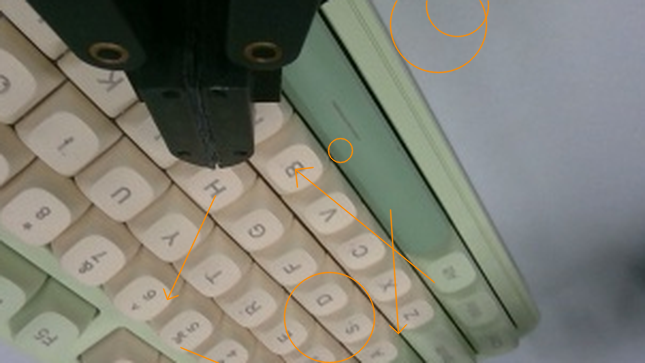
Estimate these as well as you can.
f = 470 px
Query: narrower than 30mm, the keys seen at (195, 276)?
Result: Yes
